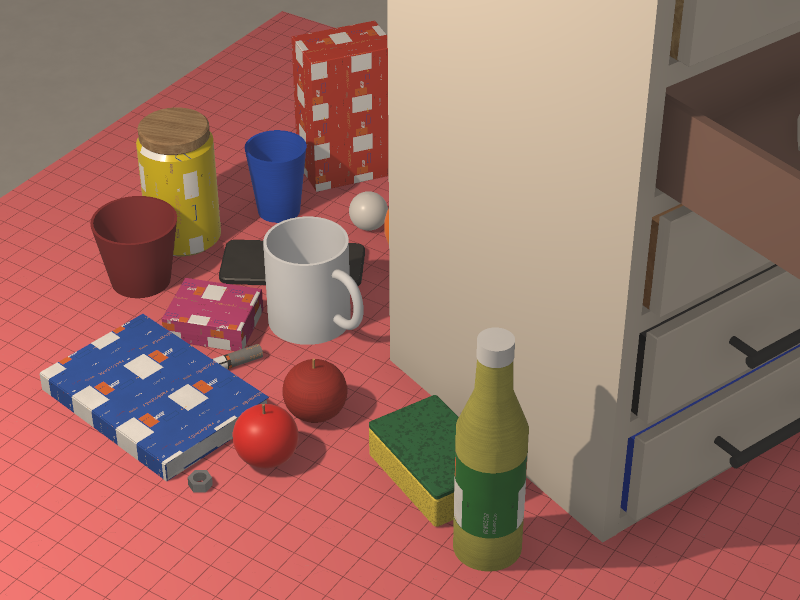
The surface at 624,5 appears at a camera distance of 3.8 feet.
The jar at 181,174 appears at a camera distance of 5.7 feet.
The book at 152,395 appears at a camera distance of 5.2 feet.
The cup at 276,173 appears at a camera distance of 5.9 feet.
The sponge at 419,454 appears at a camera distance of 4.9 feet.
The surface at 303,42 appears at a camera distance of 6.0 feet.
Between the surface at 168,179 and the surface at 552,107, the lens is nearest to the surface at 552,107.
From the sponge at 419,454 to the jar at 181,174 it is 1.4 feet.
